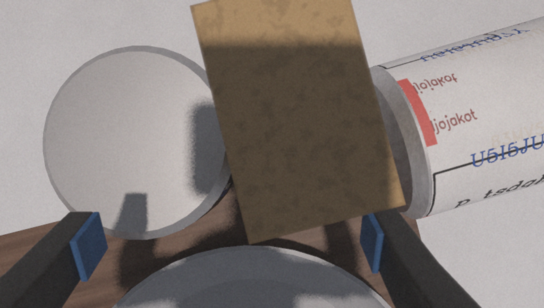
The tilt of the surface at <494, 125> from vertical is 87 degrees.
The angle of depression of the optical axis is 88 degrees.
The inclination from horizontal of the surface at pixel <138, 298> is 48 degrees.
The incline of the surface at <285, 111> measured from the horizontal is 0 degrees.
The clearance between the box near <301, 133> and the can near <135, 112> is 4 mm.
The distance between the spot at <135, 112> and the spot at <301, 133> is 107 mm.
